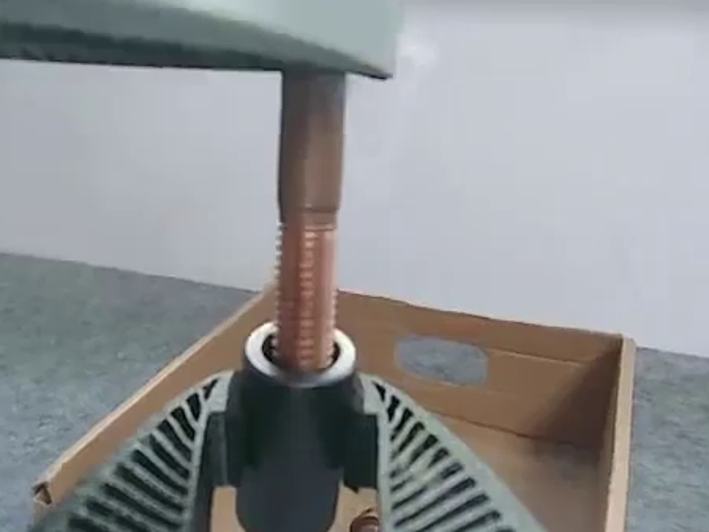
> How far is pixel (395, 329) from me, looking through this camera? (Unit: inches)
about 15.0 in
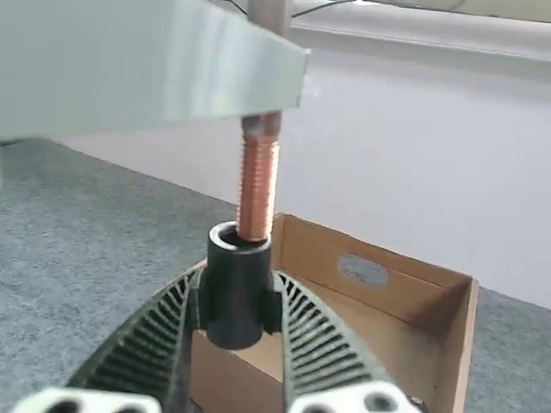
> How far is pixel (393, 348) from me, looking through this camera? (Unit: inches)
about 13.0 in
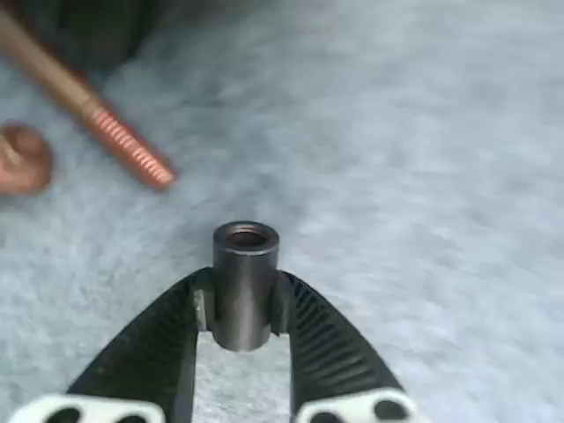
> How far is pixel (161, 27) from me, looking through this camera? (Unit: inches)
about 3.9 in
